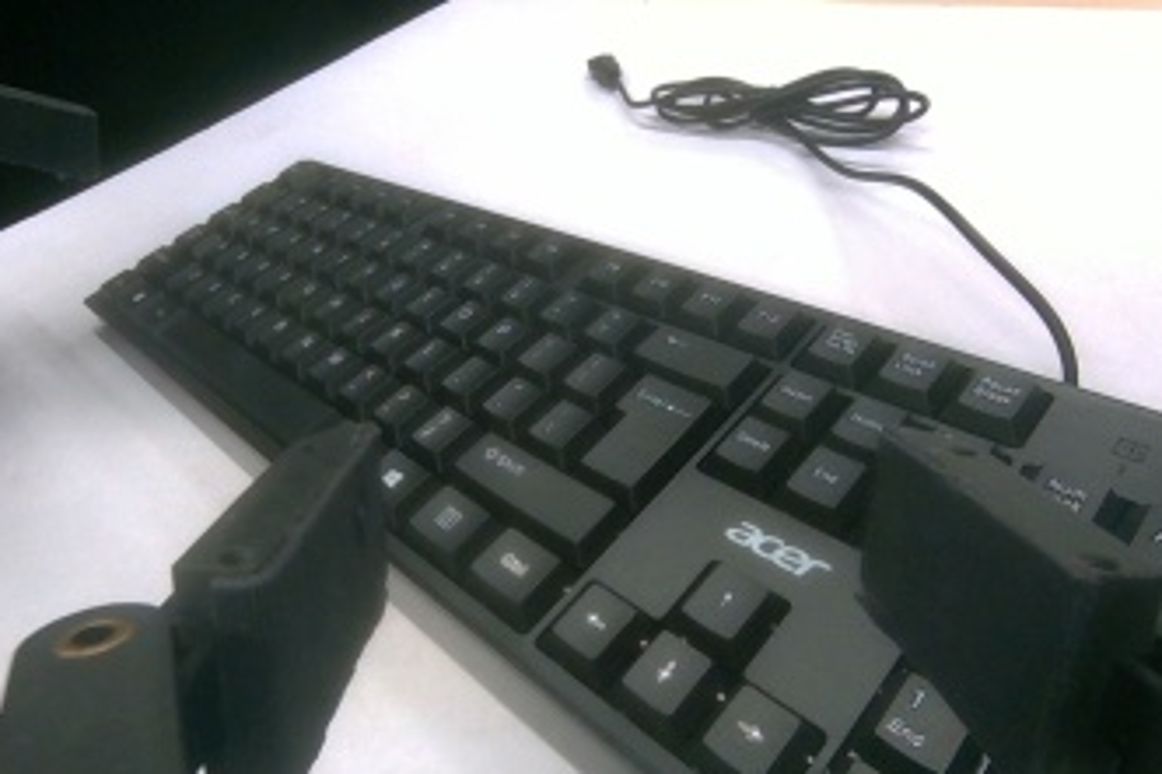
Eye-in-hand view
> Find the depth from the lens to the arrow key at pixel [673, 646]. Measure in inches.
Approx. 5.9 in.
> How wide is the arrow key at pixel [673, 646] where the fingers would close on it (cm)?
Approx. 1.7 cm.
